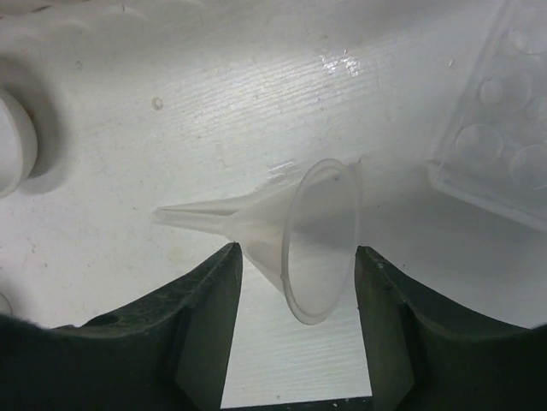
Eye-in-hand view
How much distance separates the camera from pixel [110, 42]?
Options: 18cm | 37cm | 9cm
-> 18cm
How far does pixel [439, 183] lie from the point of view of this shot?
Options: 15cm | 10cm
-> 15cm
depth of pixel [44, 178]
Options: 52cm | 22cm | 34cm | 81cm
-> 22cm
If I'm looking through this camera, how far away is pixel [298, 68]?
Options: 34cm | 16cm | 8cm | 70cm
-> 16cm
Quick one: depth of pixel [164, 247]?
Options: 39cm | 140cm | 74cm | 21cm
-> 21cm
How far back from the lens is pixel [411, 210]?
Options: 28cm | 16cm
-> 16cm
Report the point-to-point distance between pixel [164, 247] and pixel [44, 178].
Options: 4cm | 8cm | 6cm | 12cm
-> 8cm
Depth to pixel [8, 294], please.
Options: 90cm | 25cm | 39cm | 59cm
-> 25cm
